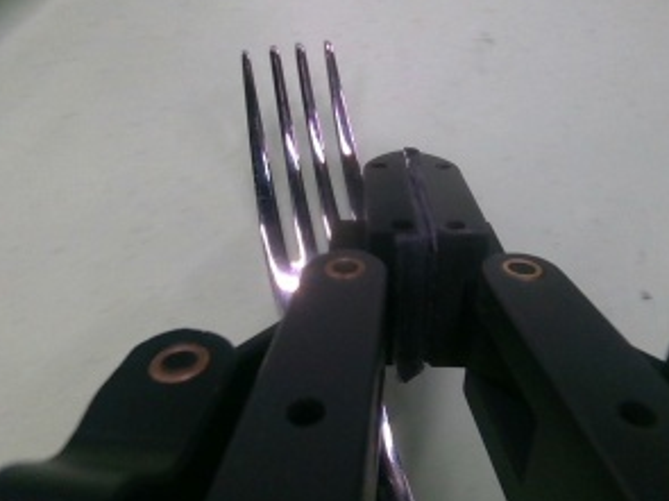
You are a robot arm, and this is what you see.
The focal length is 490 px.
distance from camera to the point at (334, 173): 108 millimetres.
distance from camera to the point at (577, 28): 121 millimetres.
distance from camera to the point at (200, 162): 105 millimetres.
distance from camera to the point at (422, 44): 116 millimetres.
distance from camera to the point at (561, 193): 112 millimetres.
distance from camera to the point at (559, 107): 116 millimetres.
